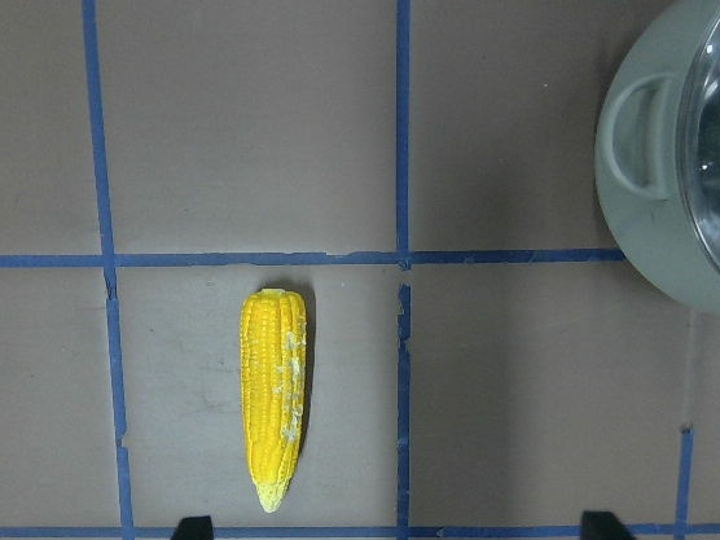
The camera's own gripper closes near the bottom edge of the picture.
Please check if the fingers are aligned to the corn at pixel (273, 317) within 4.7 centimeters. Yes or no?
no

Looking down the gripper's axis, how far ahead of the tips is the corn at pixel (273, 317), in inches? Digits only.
11.5

